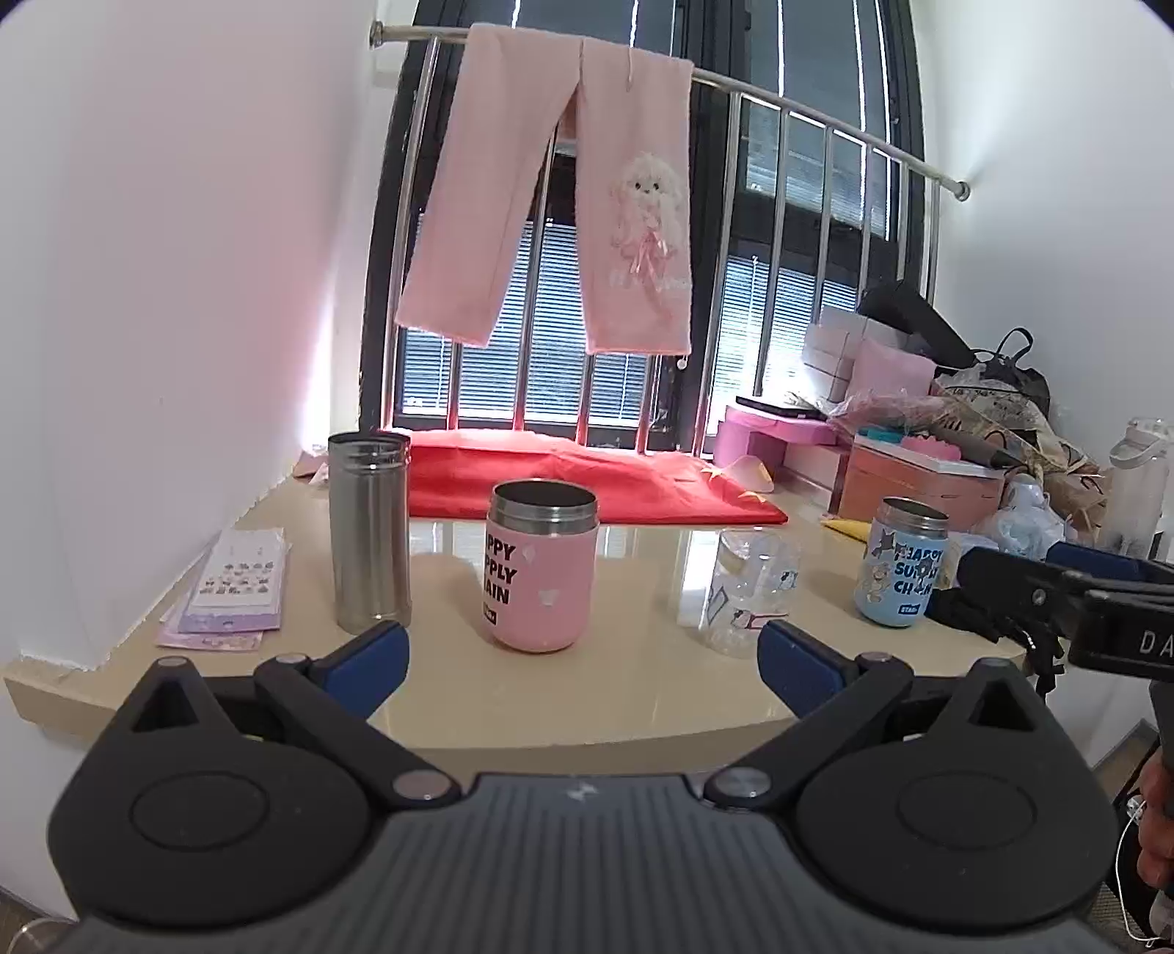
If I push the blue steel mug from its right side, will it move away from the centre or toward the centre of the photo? toward the centre
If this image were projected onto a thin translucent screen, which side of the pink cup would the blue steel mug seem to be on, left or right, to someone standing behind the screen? left
